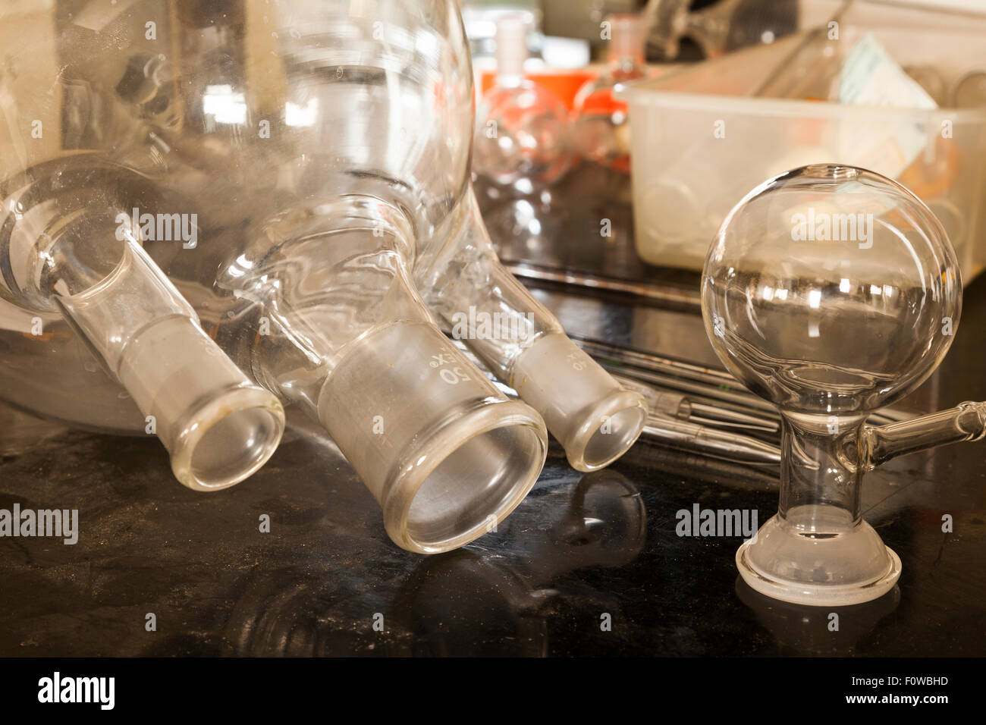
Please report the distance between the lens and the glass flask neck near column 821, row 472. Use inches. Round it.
23 inches or so.
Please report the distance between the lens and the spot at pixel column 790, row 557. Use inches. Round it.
22 inches or so.
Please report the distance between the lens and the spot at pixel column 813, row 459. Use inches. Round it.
23 inches or so.
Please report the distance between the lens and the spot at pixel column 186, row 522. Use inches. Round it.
24 inches or so.
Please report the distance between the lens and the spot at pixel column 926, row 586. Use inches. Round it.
22 inches or so.
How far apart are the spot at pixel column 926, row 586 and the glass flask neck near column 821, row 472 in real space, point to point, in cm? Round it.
The distance is about 5 centimeters.
